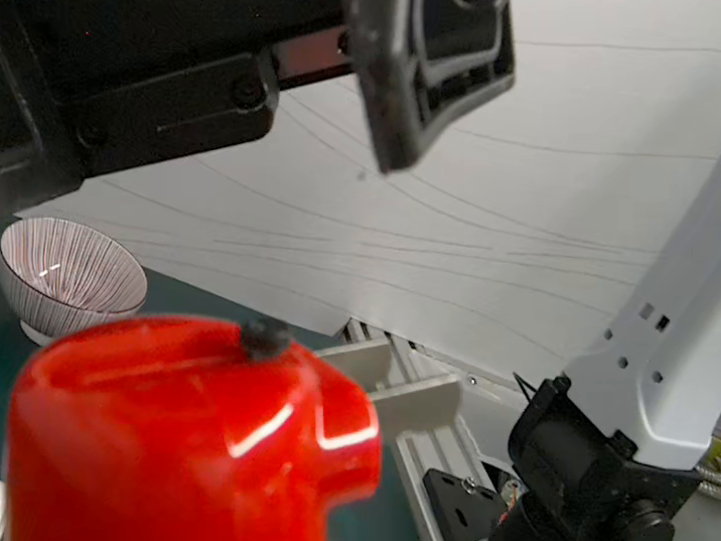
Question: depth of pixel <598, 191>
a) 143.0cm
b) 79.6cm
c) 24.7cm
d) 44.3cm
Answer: b)

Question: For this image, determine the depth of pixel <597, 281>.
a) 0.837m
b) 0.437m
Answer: a)

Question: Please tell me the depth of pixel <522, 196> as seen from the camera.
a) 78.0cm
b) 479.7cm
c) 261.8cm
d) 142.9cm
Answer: a)

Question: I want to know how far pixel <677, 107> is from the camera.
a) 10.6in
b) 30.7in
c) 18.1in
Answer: b)

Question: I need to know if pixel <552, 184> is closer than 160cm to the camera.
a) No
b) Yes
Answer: b)

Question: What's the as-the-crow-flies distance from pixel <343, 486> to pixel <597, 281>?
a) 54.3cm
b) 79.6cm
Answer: b)

